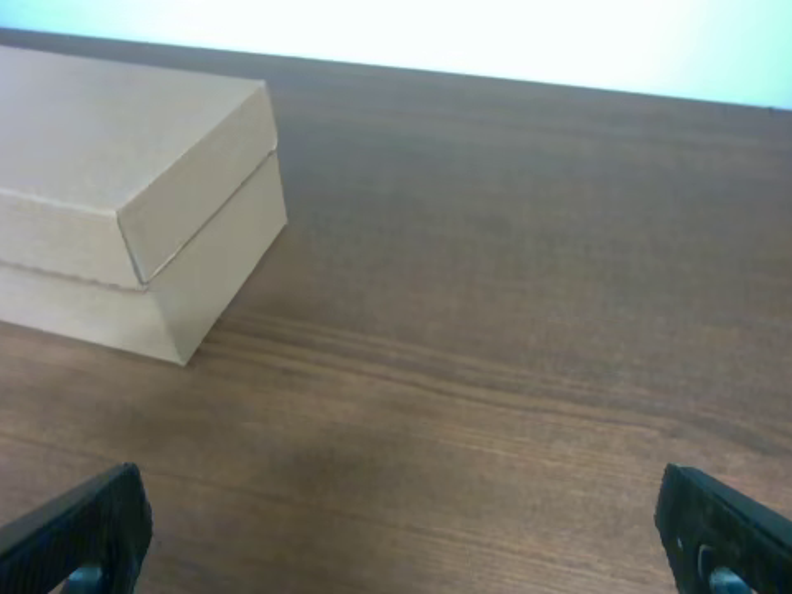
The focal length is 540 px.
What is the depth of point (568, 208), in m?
0.400
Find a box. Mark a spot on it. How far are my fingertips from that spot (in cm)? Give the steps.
Where the fingertips would meet: pixel (406, 492), depth: about 9.5 cm
Box: pixel (84, 200), depth: about 21.8 cm
Ahead = object depth - fingertip depth = 21.8 - 9.5 = 12.3 cm
Right of the fingertips: about -13.2 cm
Down from the fingertips: about -7.4 cm
Distance = sqrt(ahead^2 + right^2 + down^2) = sqrt(12.3^2 + (-13.2)^2 + (-7.4)^2) = 19.5 cm
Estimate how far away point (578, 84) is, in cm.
56.1
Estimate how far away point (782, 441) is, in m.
0.261
